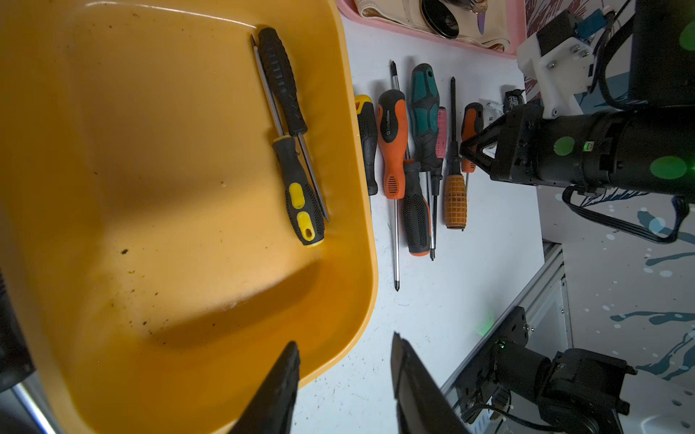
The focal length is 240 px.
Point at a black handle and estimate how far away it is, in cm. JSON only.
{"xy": [281, 79], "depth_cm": 18.0}
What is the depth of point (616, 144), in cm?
16.9
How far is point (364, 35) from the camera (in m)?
0.24
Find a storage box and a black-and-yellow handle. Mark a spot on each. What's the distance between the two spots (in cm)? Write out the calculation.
Storage box: pixel (151, 188), depth ≈ 15.4 cm
Black-and-yellow handle: pixel (302, 202), depth ≈ 18.7 cm
Offset across the image ≈ 9.0 cm
Depth offset = 18.7 − 15.4 = 3.3 cm
Distance = √(offset across the image² + depth offset²) = √(9.0² + 3.3²) = 9.6 cm
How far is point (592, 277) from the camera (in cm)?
52.2
